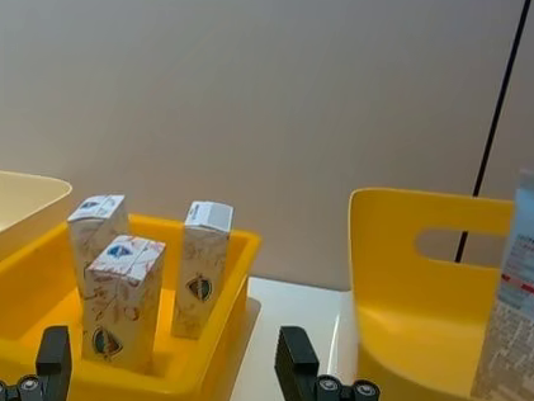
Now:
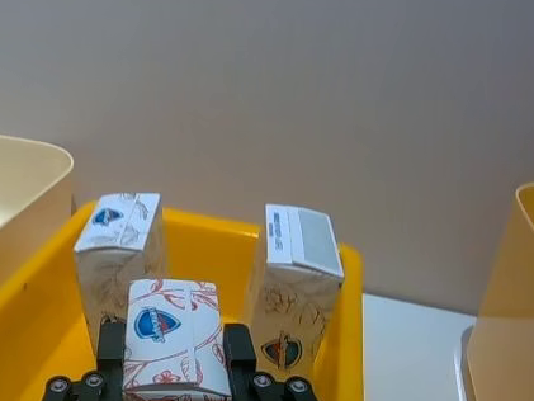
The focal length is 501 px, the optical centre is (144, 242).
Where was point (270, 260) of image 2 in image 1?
[186, 224]
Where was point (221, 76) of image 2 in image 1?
[171, 127]
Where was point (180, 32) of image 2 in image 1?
[143, 98]
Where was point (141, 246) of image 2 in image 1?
[108, 216]
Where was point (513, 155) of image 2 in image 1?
[364, 174]
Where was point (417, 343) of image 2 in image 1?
[314, 308]
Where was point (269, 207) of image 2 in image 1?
[194, 202]
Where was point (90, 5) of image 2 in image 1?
[84, 82]
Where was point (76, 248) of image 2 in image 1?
[68, 219]
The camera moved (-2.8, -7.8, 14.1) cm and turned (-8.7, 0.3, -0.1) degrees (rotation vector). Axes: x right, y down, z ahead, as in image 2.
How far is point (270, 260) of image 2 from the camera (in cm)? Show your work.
Match in image 1: (186, 224)
Lens distortion: small
Without the rotation = (186, 224) rotated by (8.7, -0.3, 0.1) degrees = (184, 147)
Disparity in y = 147 - 260 = -113 px
Pixels from centre = 147 - 242 = -95 px
Depth = (focal length × move down - pixels from centre × move ahead) / disparity = (501 × (-7.8) - (-95) × 14.1) / (-113) = (-3907.8 - (-1339.5)) / (-113) = -2568.3 / (-113) = 22.7 cm
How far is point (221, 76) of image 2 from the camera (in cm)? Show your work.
Match in image 1: (171, 127)
Lens distortion: small
Without the rotation = (171, 127) rotated by (8.7, -0.3, 0.1) degrees = (170, 43)
Disparity in x = 170 - 221 = -51 px
Pixels from centre = 170 - 144 = 26 px
Depth = (focal length × move right - pixels from centre × move ahead) / disparity = (501 × (-2.8) - 26 × 14.1) / (-51) = (-1402.8 - 366.6) / (-51) = -1769.4 / (-51) = 34.7 cm
